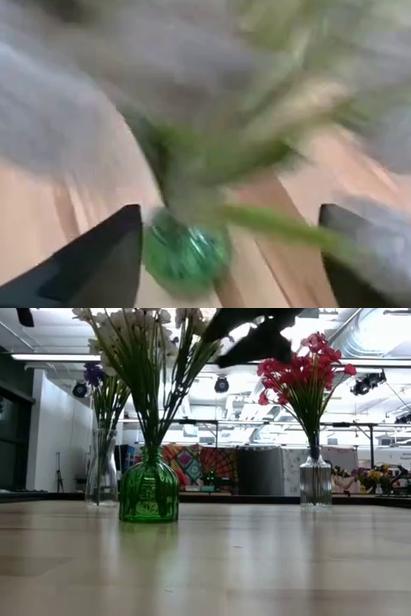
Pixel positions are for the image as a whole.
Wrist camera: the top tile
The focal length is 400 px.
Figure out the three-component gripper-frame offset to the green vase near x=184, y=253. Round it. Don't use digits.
Left by two centimetres; down by ten centimetres; forward by thirteen centimetres.
